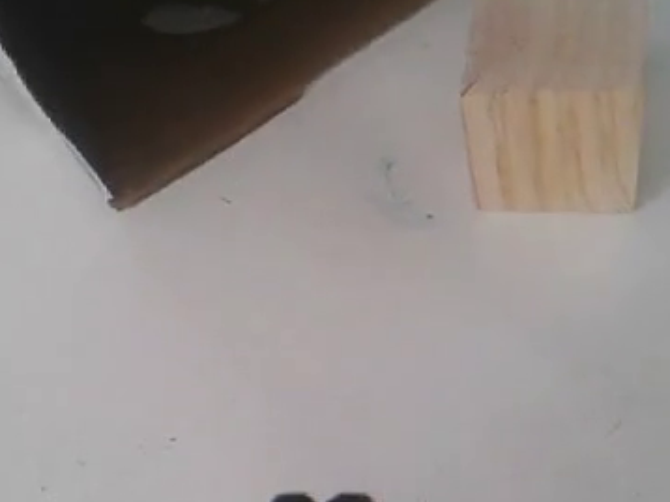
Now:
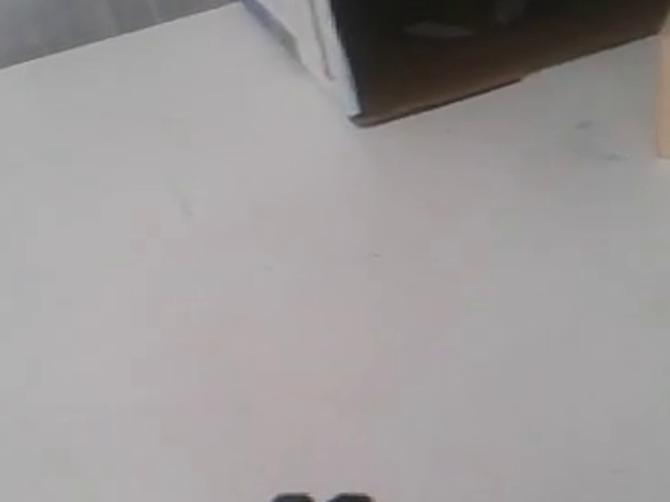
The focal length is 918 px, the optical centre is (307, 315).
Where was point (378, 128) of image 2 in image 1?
[139, 205]
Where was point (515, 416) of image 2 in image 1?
out of view
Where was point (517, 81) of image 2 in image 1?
[299, 95]
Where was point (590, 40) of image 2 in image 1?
[374, 16]
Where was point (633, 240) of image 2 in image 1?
[476, 363]
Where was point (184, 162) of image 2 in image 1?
out of view
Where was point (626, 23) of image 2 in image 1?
out of view
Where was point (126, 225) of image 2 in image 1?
out of view
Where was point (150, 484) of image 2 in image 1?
out of view
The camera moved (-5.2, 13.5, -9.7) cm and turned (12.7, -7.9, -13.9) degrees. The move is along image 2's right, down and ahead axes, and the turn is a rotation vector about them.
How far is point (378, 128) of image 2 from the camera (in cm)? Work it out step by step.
In image 1: (139, 205)
Lens distortion: small
With the camera's turn undone = (139, 205) rotated by (-12.7, 7.9, 13.9) degrees = (273, 386)
Shift in y = 386 - 128 = 258 px
Pixels from centre = 386 - 315 = 71 px
Depth = (focal length * move down - pixels from centre * move ahead) / shift = (918 * 13.5 - 71 * (-9.7)) / 258 = (12393 - (-688.7)) / 258 = 13081.7 / 258 = 50.7 cm
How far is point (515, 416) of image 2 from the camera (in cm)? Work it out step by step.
In image 1: out of view, so can't triangulate
Estimated depth: about 32.4 cm
